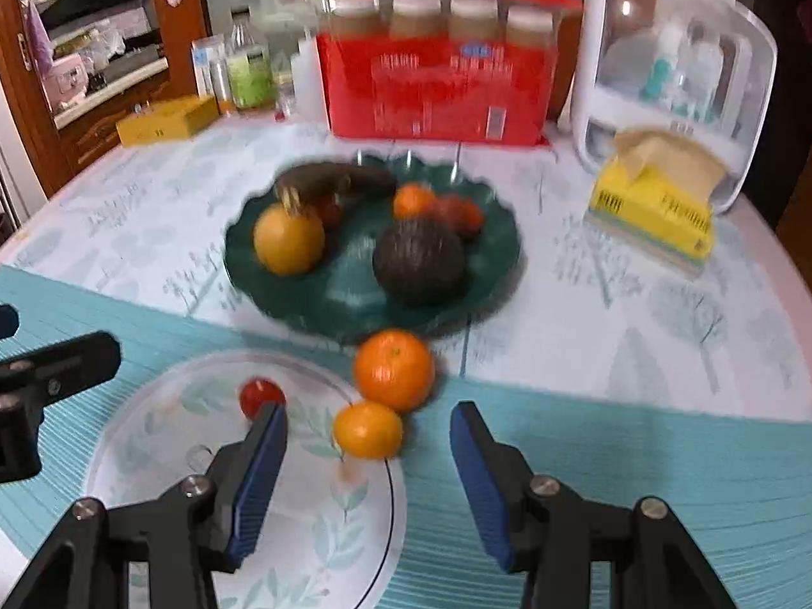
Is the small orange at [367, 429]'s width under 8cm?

yes

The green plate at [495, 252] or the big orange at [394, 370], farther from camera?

the green plate

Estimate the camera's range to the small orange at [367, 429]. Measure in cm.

around 18.9cm

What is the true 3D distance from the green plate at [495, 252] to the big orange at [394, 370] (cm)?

around 14.1cm

